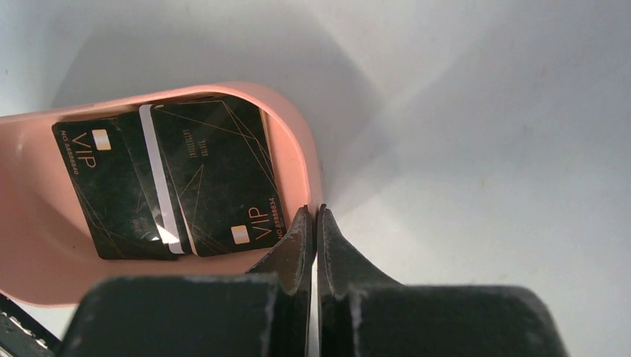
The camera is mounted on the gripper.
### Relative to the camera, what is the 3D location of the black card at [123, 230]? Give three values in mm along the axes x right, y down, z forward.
(-114, 30, 186)

